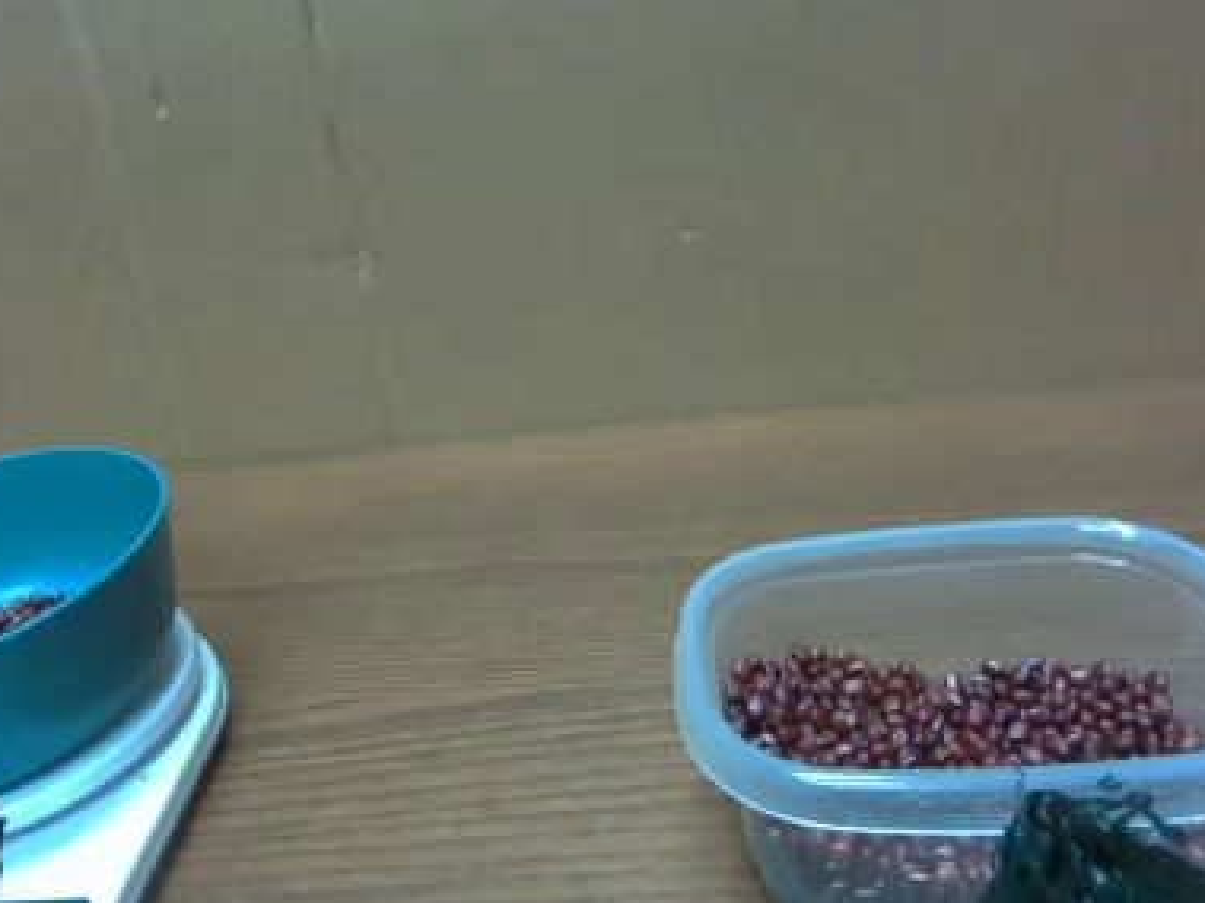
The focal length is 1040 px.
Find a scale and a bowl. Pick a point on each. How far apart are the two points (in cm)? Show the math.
Scale: at (90, 818), depth ≈ 35.0 cm
Bowl: at (36, 519), depth ≈ 44.6 cm
Difference in the image plane ≈ 11.5 cm
Depth difference = 44.6 - 35.0 = 9.6 cm
Total distance = sqrt(difference in the image plane^2 + depth difference^2) = sqrt(11.5^2 + 9.6^2) = 15.0 cm
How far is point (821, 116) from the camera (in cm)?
54.7
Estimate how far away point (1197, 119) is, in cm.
52.1
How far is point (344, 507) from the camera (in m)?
0.596
